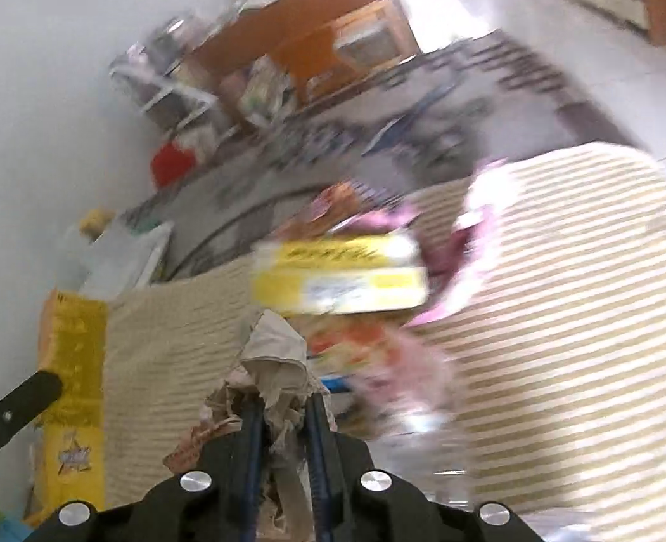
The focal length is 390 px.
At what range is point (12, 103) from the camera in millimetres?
580

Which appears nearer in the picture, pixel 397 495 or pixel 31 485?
pixel 397 495

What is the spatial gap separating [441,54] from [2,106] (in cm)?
86.5

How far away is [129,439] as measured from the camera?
0.358m

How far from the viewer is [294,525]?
0.094 metres

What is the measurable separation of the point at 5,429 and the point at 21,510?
53.6cm

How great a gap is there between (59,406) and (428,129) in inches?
18.07

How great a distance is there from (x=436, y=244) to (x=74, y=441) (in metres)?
0.309

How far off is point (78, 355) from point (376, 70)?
0.636 m

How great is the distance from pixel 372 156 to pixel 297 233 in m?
0.190

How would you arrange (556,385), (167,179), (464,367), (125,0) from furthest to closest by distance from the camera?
1. (125,0)
2. (167,179)
3. (464,367)
4. (556,385)

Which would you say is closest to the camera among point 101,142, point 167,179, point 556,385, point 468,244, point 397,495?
point 397,495

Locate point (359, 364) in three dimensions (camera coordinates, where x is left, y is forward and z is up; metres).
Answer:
(-0.018, 0.242, -0.059)

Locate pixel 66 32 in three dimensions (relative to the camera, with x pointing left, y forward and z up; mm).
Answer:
(735, 784, 739)

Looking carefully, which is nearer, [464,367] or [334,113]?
[464,367]

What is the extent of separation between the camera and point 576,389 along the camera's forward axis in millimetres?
209

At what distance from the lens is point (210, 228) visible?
0.548 meters

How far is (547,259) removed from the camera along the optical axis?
27.3cm

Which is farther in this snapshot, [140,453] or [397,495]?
[140,453]

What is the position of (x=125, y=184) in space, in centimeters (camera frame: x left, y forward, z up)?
(52.8, 89.4, 23.8)

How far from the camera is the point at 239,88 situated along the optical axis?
0.668 meters

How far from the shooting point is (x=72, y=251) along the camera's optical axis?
542mm

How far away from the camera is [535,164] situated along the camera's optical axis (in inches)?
13.12
